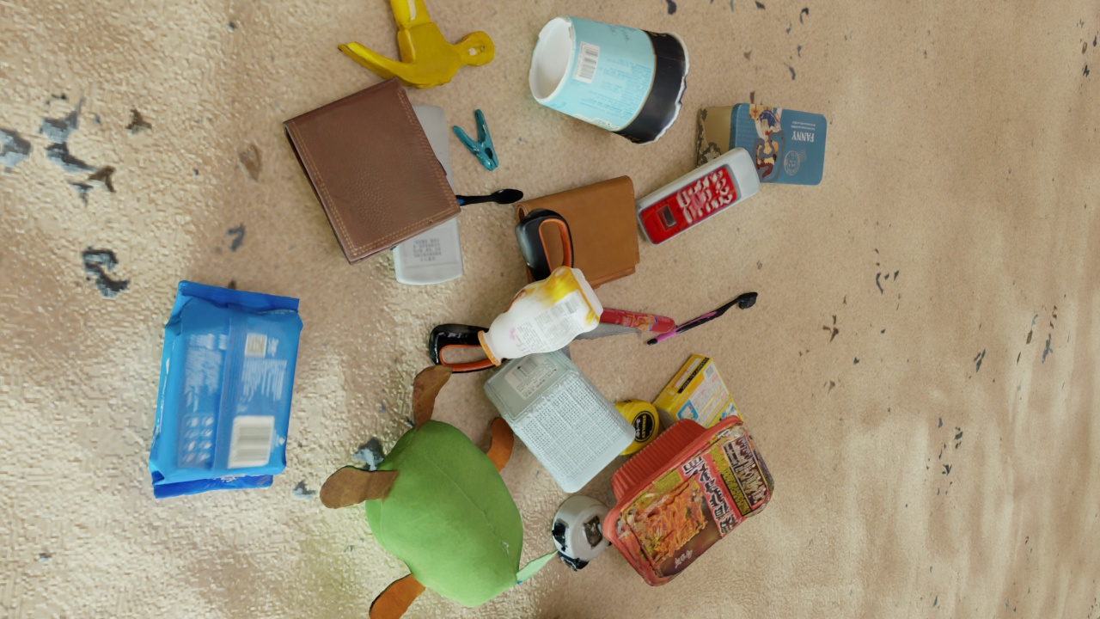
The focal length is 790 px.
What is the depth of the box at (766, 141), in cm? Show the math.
Edge pixels: (695, 134), (825, 151)
Actual span: about 15.2 cm
Span in pixels = sqrt((825 - 695)^2 + (151 - 134)^2) = 131 px
Depth = focal length * actual span / span in pixels = 790 * 15.2 / 131 = 91.7 cm
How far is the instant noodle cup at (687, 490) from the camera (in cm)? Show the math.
Edge pixels: (611, 544), (751, 435)
Actual span: about 19.3 cm
Span in pixels = sqrt((751 - 611)^2 + (544 - 435)^2) = 177 px
Depth = focal length * actual span / span in pixels = 790 * 19.3 / 177 = 86.1 cm
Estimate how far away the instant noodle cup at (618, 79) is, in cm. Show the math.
Edge pixels: (530, 62), (686, 88)
Actual span: about 14.7 cm
Span in pixels = sqrt((686 - 530)^2 + (88 - 62)^2) = 158 px
Depth = focal length * actual span / span in pixels = 790 * 14.7 / 158 = 73.5 cm
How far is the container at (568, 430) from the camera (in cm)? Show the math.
Edge pixels: (510, 360), (604, 468)
Actual span: about 13.4 cm
Span in pixels = sqrt((604 - 510)^2 + (468 - 360)^2) = 143 px
Depth = focal length * actual span / span in pixels = 790 * 13.4 / 143 = 74.0 cm
